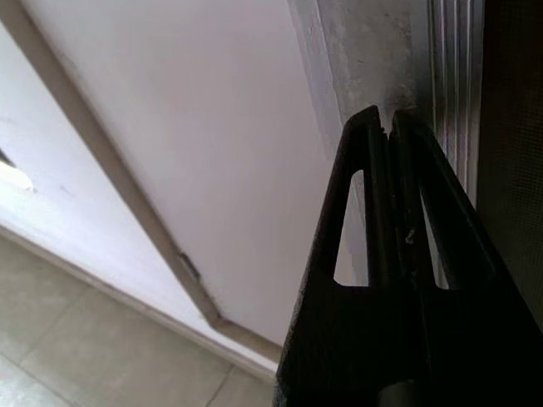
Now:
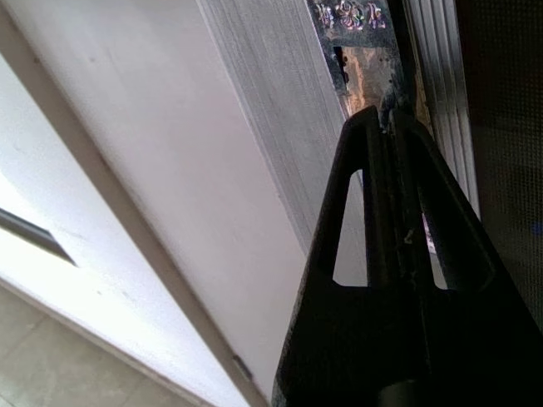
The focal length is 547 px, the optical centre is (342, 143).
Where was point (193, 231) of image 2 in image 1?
[136, 108]
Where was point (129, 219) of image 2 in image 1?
[65, 96]
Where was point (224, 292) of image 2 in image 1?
[170, 180]
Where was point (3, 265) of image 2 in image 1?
out of view
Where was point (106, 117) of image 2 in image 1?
out of view
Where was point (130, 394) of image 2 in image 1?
[72, 302]
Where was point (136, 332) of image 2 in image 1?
[78, 235]
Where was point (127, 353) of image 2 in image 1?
[69, 261]
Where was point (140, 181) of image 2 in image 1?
[77, 48]
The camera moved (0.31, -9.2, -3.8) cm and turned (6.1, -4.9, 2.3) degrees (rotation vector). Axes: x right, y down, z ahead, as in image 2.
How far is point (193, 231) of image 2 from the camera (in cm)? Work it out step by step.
Same point in image 1: (136, 108)
Lens distortion: small
Without the rotation = (136, 108) rotated by (-6.1, 4.9, -2.3) degrees = (188, 174)
Disparity in y = 174 − 231 = -57 px
Pixels from centre = 174 − 143 = 31 px
Depth = (focal length × move down − pixels from centre × move ahead) / disparity = (547 × (-9.2) − 31 × (-3.8)) / (-57) = (-5032.4 − (-117.8)) / (-57) = -4914.6 / (-57) = 86.2 cm
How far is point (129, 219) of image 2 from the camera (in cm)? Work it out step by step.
Same point in image 1: (65, 96)
Lens distortion: small
Without the rotation = (65, 96) rotated by (-6.1, 4.9, -2.3) degrees = (122, 165)
Disparity in y = 165 − 219 = -54 px
Pixels from centre = 165 − 143 = 22 px
Depth = (focal length × move down − pixels from centre × move ahead) / disparity = (547 × (-9.2) − 22 × (-3.8)) / (-54) = (-5032.4 − (-83.6)) / (-54) = -4948.8 / (-54) = 91.6 cm
